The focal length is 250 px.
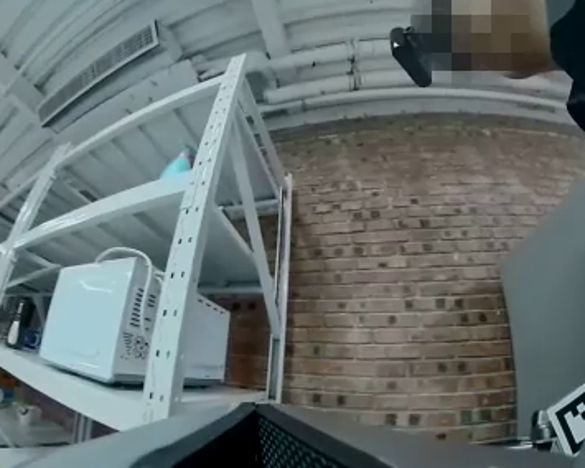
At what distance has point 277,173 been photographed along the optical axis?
1.13 m

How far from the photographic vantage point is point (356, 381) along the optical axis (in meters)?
0.80

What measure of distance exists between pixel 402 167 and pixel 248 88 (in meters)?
0.86

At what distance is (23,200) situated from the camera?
100.1 cm

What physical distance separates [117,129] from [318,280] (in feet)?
3.23

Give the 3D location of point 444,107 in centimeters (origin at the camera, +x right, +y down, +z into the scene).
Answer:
(94.1, -79.8, 142.9)

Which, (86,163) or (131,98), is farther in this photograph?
(131,98)

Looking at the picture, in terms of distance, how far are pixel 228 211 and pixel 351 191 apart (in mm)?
614

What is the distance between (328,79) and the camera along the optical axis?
1.32m

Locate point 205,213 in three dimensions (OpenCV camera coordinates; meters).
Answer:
(-0.149, -0.039, 0.414)

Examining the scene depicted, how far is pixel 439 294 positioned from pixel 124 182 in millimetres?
1470

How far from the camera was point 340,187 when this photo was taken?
1.27m

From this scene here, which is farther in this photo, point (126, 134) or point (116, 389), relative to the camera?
point (126, 134)

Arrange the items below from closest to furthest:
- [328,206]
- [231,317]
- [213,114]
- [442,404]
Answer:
[213,114], [442,404], [231,317], [328,206]

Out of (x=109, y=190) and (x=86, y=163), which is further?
(x=109, y=190)

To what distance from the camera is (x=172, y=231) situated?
0.63 m

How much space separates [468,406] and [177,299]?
1003 mm

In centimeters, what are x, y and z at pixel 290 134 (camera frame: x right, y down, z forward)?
(-0.1, -63.1, 157.4)

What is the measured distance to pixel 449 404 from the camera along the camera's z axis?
0.69 meters

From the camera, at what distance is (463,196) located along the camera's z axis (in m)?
1.11

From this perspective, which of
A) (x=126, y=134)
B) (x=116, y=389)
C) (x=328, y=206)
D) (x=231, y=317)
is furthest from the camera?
(x=328, y=206)

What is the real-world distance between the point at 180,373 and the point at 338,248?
89.5 centimetres

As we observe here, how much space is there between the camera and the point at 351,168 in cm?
131.9
